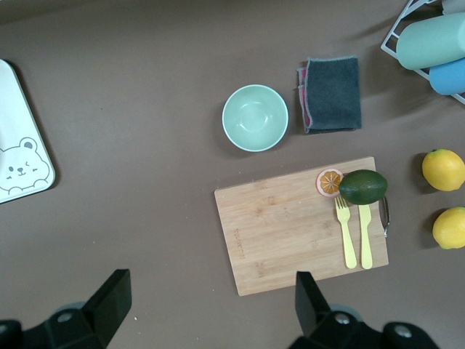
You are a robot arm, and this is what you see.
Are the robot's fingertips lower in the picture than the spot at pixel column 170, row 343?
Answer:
no
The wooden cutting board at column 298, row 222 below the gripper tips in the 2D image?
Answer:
no
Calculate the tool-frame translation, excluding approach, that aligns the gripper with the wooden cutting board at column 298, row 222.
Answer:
147 mm right, 85 mm down
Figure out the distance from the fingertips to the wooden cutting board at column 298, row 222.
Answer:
441 mm
